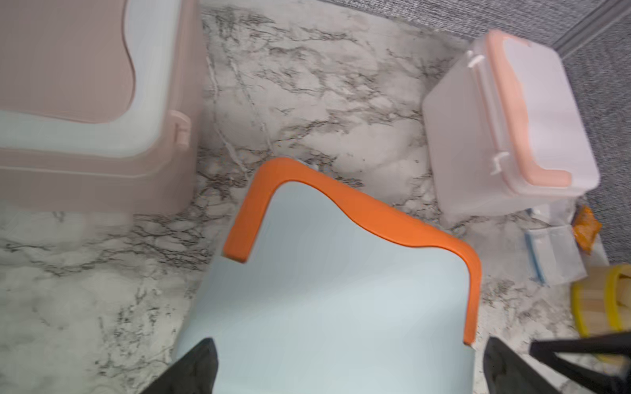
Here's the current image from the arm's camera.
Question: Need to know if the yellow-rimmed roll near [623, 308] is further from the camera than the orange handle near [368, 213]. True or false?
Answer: true

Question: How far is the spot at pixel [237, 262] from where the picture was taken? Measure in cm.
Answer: 17.9 cm

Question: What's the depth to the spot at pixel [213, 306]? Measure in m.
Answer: 0.168 m

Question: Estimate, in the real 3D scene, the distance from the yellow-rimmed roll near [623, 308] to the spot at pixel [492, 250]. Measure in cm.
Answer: 24.4 cm

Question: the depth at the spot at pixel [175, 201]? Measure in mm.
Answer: 281 mm

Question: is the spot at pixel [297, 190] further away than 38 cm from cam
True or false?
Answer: false

